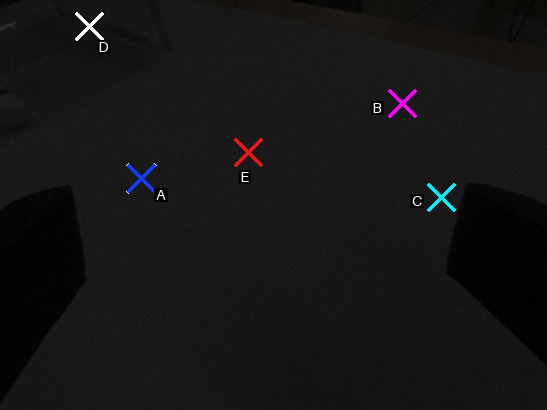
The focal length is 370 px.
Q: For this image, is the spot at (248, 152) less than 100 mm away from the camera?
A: no
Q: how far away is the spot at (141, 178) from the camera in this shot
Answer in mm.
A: 243
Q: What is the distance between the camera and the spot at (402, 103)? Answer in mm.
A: 298
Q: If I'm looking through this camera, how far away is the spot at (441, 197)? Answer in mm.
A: 228
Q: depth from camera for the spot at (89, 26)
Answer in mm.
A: 420
